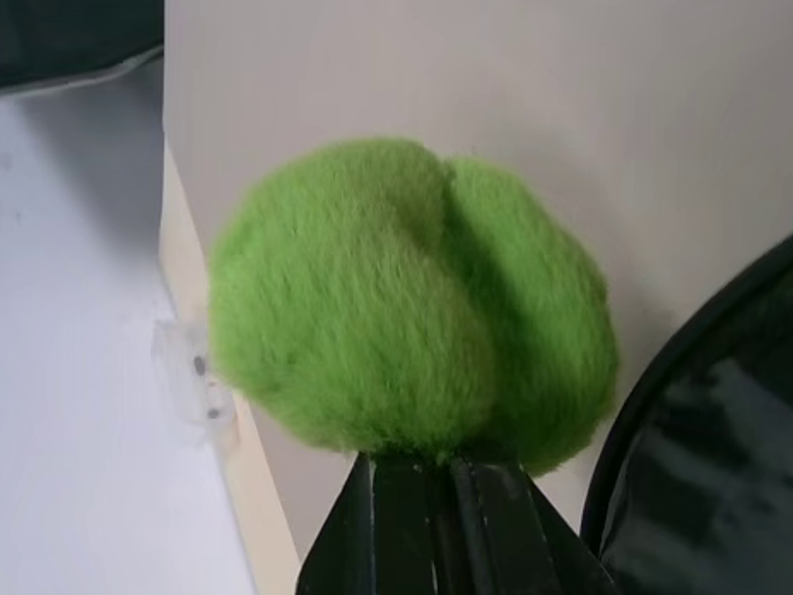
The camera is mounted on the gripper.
Ignore everything else; how wide is the green pompom at x=405, y=305? No need to be exact. Tell me briefly.
Close to 6 cm.
